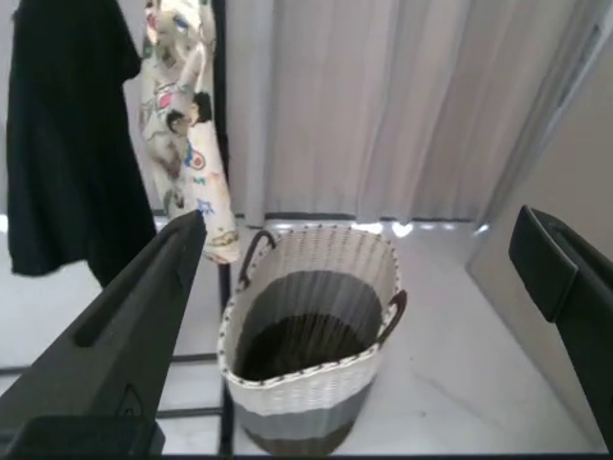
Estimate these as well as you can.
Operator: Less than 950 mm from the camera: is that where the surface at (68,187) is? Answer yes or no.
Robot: yes
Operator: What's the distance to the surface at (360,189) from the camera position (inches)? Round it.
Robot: ~74 in
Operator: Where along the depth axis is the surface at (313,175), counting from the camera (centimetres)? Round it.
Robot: ~179 cm
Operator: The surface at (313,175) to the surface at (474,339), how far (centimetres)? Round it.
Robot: ~91 cm
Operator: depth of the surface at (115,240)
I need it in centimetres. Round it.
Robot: ~66 cm
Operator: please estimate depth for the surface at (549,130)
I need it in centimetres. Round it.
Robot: ~155 cm
